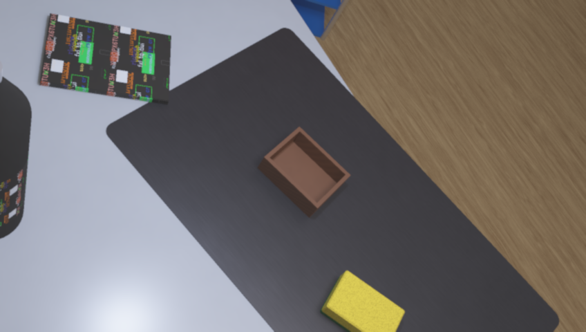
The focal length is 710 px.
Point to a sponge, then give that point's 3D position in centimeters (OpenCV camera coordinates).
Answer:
[360, 307], at (9.4, 19.7, 99.4)

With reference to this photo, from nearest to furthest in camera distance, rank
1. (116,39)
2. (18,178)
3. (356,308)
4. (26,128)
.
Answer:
(26,128)
(18,178)
(356,308)
(116,39)

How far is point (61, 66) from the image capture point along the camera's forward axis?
1035mm

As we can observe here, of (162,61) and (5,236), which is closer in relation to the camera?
(5,236)

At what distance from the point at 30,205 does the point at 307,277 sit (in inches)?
15.36

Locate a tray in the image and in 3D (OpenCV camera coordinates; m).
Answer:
[303, 171], at (0.017, 0.009, 1.102)

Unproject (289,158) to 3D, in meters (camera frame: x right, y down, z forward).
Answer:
(-0.006, -0.012, 1.105)

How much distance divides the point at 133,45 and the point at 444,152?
1.298 meters

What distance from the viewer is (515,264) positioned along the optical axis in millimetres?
2062

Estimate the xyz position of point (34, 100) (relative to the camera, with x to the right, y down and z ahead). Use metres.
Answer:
(-0.364, -0.092, 1.006)

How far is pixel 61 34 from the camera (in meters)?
1.061

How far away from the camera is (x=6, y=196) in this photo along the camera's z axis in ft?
2.647

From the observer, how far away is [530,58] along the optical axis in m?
2.535

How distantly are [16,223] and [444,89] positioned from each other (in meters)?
1.672

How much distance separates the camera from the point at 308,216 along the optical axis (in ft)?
3.501

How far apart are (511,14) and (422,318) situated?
1.850m

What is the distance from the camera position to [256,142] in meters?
1.102

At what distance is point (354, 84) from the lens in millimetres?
2182

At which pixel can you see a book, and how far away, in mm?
[106,59], 1068 mm

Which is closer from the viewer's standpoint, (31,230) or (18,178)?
(18,178)
